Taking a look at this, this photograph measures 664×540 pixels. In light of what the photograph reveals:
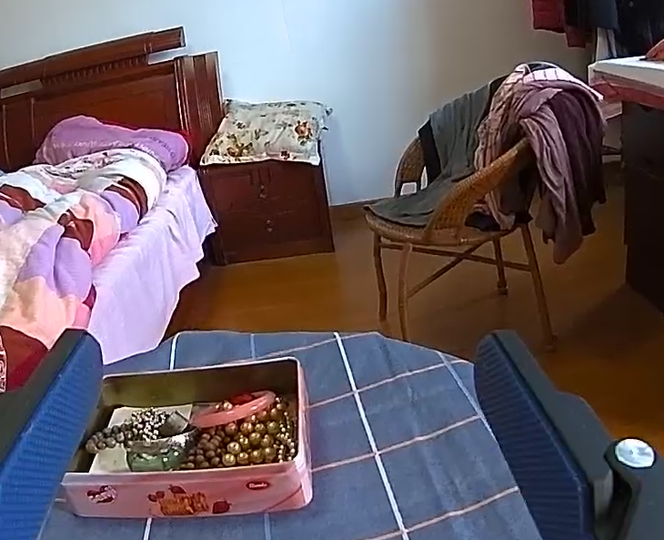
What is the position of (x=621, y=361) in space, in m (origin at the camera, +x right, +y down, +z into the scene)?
(0.796, 0.276, 1.384)

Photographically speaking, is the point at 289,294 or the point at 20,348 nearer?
the point at 20,348

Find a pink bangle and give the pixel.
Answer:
(236, 409)

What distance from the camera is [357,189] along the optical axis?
2.695 metres

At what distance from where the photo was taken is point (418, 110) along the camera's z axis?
256.7 centimetres

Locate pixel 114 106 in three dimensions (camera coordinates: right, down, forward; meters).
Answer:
(-0.980, -0.717, 2.304)

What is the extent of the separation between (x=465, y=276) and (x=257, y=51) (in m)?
1.394

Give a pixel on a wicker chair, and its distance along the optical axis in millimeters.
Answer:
[454,222], 1329 millimeters

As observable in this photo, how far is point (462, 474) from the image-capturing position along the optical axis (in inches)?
15.52

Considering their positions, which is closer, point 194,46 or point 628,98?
point 628,98

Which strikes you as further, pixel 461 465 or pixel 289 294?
pixel 289 294

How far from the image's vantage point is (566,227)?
1.215m

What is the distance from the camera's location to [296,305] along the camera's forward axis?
2.016 m

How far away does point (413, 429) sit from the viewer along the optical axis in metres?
0.455

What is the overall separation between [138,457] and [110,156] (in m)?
1.762

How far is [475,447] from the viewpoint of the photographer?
416 mm

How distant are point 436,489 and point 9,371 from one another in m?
0.700

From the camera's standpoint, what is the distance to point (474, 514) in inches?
13.98

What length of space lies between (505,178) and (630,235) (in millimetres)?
714
